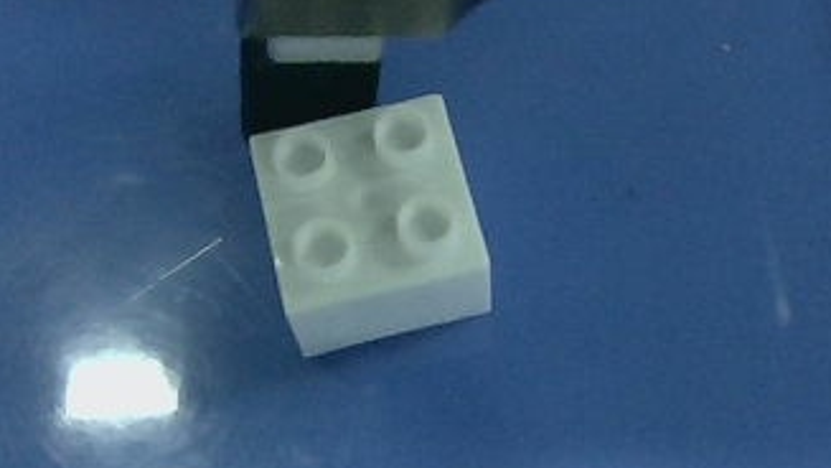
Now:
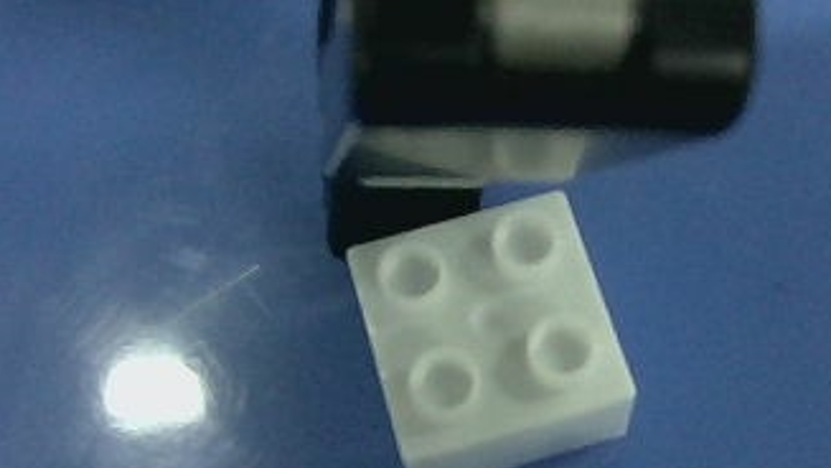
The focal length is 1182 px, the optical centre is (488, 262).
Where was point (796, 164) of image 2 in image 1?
[650, 87]
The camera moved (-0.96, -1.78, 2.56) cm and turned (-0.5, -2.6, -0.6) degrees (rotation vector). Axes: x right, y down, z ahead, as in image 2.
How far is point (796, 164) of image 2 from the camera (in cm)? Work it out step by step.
Match in image 1: (650, 87)
Lens distortion: small
Without the rotation = (650, 87) rotated by (0.5, 2.6, 0.6) degrees = (707, 77)
Shift in x = 707 - 796 = -89 px
Pixels from centre = 707 - 488 = 219 px
Depth = (focal length * move right - pixels from centre * move ahead) / shift = (1182 * (-0.96) - 219 * 2.56) / (-89) = (-1134.72 - 560.64) / (-89) = -1695.36 / (-89) = 19.0 cm
